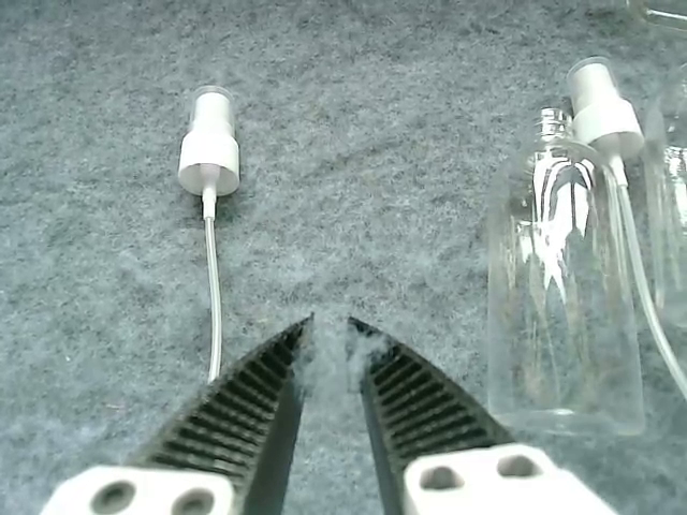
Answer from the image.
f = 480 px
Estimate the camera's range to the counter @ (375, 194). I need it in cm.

19.9

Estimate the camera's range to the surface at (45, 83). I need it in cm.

23.4

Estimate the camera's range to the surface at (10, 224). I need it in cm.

20.1

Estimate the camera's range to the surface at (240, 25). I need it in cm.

24.4

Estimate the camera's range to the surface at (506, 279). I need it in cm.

18.0

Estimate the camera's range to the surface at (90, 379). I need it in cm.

17.1

